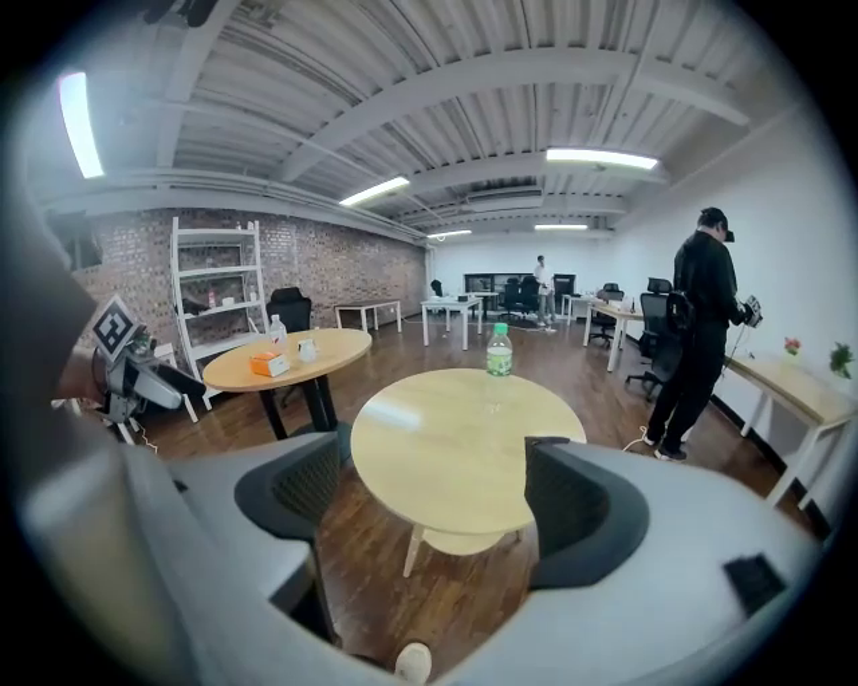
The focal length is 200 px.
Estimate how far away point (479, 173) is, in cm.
246.0
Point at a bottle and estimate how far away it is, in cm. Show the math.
Pixel: (499, 349)
Edge pixels: (500, 323), (500, 375)
Apparent size = 375 - 323 = 52 px
Actual size ≈ 12.5 cm
Distance = focal length * actual size / apparent size = 200 * 12.5 / 52 = 48.1 cm
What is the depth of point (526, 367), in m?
2.44
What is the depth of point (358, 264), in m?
4.23
